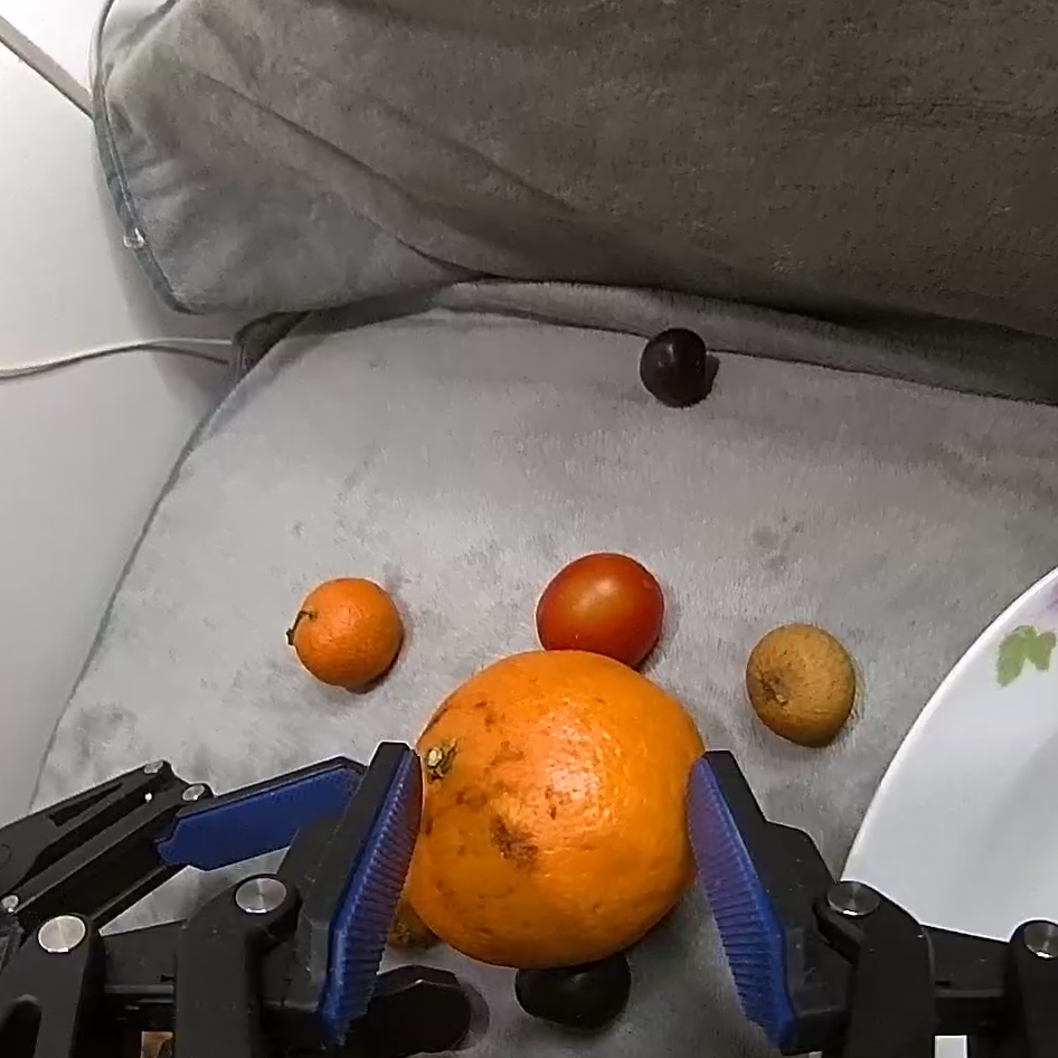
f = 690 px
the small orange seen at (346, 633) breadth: 0.036 m
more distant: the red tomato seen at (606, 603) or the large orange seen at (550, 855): The red tomato
